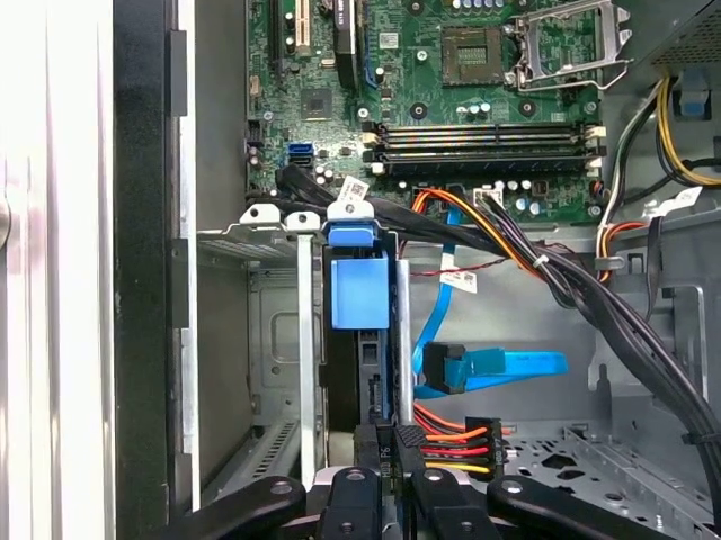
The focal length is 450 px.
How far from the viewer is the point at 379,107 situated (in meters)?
0.313

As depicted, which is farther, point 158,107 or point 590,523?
point 158,107

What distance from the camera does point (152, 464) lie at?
0.152m

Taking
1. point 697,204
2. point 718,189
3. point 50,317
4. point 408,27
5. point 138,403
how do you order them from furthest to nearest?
point 50,317
point 408,27
point 718,189
point 697,204
point 138,403

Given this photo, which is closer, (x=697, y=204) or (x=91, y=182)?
(x=697, y=204)

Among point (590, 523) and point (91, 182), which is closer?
point (590, 523)

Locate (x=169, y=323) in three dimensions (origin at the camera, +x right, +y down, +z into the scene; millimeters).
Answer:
(-66, 17, 156)

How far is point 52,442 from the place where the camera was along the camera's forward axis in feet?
1.095

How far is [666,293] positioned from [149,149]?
0.315 metres

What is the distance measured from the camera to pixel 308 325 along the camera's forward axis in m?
0.171

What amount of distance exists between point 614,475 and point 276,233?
22.0cm

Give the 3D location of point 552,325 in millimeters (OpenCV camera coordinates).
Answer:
(141, 37, 322)

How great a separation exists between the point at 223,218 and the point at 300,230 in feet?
0.312

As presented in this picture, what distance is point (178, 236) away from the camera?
15.9 cm

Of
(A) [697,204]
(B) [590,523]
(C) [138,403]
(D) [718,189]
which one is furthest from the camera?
(D) [718,189]

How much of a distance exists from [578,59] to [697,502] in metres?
0.275

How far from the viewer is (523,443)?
30.5 cm

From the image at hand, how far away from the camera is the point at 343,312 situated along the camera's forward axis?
0.168m

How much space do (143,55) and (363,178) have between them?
6.84 inches

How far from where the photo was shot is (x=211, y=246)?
227 mm

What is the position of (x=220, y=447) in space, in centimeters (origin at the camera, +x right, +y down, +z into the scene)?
(-7.3, 9.2, 23.7)

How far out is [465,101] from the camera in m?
0.311

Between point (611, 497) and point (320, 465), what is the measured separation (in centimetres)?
15.4
